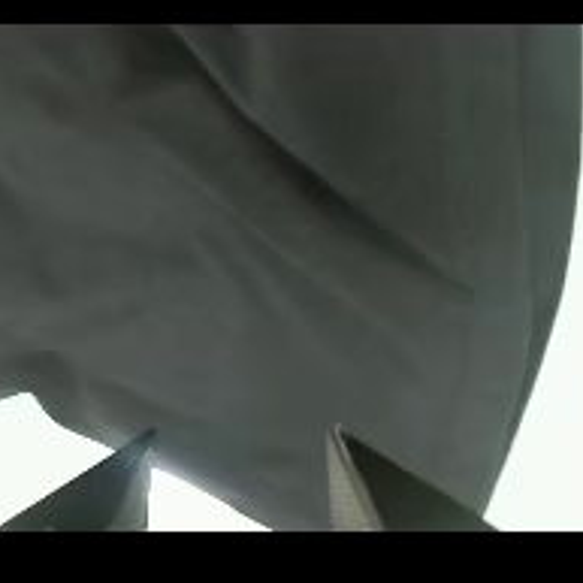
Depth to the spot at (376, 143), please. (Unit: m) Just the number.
0.231
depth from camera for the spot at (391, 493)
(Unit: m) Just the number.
0.150
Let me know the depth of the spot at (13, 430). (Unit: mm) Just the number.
389
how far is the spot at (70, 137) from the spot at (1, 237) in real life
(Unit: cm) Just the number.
6.9
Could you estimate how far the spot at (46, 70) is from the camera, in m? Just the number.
0.271
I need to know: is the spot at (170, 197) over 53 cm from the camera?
No.
